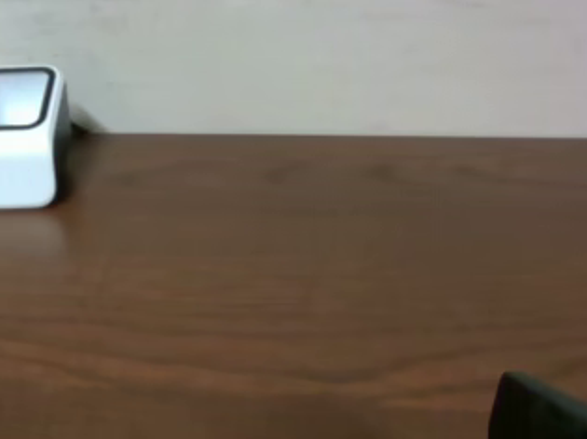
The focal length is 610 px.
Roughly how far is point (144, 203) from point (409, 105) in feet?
0.902

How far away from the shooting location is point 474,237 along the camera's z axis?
472 mm

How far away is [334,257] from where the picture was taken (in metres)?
0.436

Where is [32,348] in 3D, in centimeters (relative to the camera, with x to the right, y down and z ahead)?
(-15.3, 7.7, 33.4)

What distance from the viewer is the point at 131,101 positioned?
0.587 metres

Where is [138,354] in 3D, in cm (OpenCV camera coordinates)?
(-8.9, 7.8, 33.9)

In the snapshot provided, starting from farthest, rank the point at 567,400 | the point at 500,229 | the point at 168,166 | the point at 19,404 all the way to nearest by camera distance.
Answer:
the point at 168,166, the point at 500,229, the point at 19,404, the point at 567,400

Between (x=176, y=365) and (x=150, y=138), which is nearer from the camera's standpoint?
(x=176, y=365)

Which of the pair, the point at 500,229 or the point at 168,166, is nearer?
the point at 500,229

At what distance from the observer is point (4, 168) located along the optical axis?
1.442 feet

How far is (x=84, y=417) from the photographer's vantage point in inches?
11.66

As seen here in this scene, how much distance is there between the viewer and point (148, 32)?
555 millimetres

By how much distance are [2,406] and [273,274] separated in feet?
0.631

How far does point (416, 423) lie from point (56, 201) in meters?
0.325

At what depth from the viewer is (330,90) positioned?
0.594 m

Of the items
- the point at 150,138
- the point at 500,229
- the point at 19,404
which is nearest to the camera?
the point at 19,404

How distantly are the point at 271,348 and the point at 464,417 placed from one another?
0.342 ft

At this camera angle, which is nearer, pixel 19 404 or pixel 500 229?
pixel 19 404

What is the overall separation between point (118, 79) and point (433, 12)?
0.294m

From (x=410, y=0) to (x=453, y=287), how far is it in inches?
10.75

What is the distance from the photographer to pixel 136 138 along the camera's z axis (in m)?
0.594

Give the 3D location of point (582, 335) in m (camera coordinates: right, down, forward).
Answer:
(0.162, 0.067, 0.386)

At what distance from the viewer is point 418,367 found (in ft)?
1.150
